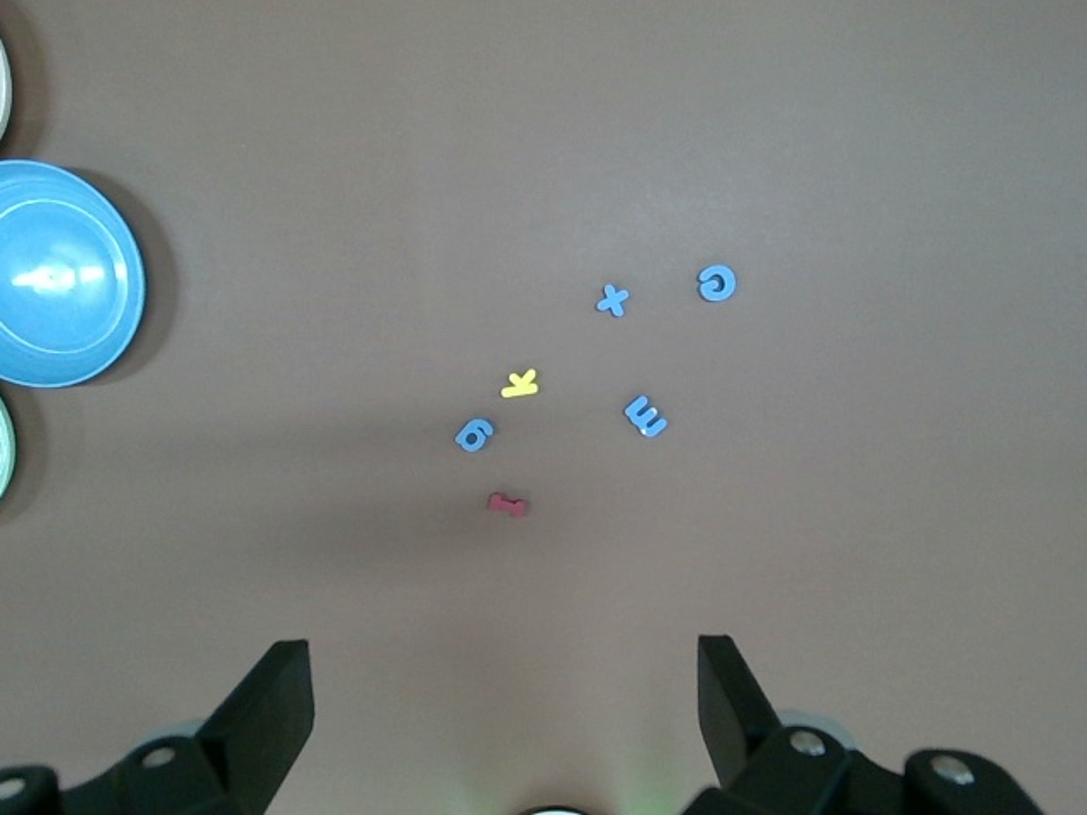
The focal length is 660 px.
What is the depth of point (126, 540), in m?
0.644
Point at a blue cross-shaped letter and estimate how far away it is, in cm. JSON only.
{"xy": [613, 296], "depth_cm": 59.0}
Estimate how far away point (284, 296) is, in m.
0.601
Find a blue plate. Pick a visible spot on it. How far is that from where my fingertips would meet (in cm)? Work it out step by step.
Where the fingertips would meet: pixel (503, 649), depth ≈ 16.4 cm
Blue plate: pixel (70, 255), depth ≈ 59.6 cm
Forward = object depth - fingertip depth = 59.6 - 16.4 = 43.2 cm
Right of the fingertips ≈ -42.6 cm
Down from the fingertips ≈ -20.2 cm
Total distance = sqrt(forward^2 + right^2 + down^2) = sqrt(43.2^2 + (-42.6)^2 + (-20.2)^2) = 63.9 cm
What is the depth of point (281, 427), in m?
0.622
